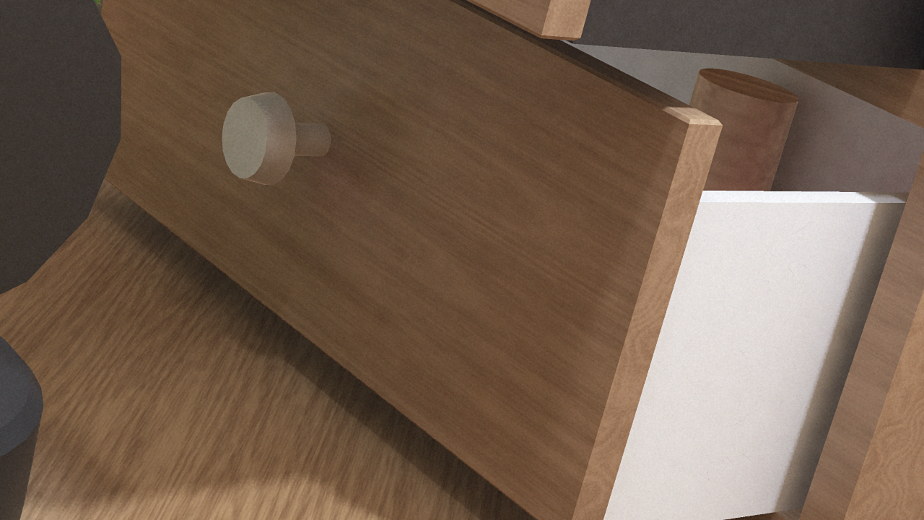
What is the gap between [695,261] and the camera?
19.95 inches

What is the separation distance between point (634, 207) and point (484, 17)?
78 mm

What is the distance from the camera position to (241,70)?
0.632 metres

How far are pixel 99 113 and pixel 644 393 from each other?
165 millimetres

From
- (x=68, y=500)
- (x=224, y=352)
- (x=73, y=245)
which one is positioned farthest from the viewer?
(x=73, y=245)

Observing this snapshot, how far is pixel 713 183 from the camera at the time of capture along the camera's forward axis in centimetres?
68.6

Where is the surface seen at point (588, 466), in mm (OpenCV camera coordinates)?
(33, 54, 511)

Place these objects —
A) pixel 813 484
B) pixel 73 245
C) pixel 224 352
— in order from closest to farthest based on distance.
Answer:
pixel 813 484, pixel 224 352, pixel 73 245

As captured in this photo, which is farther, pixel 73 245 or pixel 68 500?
pixel 73 245

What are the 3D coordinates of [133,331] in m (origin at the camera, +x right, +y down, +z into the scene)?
(-0.103, 0.022, 0.620)

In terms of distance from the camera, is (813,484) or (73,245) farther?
(73,245)

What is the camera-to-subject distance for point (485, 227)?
0.540 meters

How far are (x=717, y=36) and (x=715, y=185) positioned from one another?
21.2 centimetres

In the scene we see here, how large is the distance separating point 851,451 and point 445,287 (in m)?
0.123

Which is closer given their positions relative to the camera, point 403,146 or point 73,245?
point 403,146

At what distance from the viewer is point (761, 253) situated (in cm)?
52.2

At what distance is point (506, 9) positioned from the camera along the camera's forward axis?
1.471ft

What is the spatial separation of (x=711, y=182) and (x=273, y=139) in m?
0.182

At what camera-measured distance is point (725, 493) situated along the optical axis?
21.88 inches

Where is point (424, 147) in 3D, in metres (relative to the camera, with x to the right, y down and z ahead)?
(-0.011, -0.032, 0.560)

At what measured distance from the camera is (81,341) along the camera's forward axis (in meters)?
0.602

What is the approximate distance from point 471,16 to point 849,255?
4.87 inches

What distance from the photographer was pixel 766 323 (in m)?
0.536
